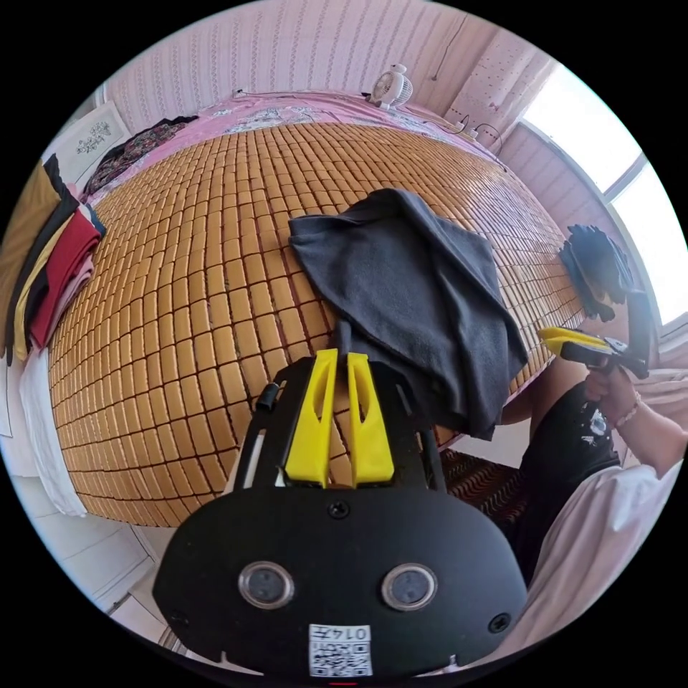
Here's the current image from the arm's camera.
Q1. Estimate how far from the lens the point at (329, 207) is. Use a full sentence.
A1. Looking through the camera, the point at (329, 207) is about 0.288 metres away.

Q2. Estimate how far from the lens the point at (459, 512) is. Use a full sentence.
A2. Looking through the camera, the point at (459, 512) is about 0.042 metres away.

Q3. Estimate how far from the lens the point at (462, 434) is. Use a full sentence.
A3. Looking through the camera, the point at (462, 434) is about 0.235 metres away.

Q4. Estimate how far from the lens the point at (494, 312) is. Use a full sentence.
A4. Looking through the camera, the point at (494, 312) is about 0.256 metres away.

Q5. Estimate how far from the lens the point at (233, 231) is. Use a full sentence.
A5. Looking through the camera, the point at (233, 231) is about 0.244 metres away.

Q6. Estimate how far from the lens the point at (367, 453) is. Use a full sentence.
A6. Looking through the camera, the point at (367, 453) is about 0.066 metres away.

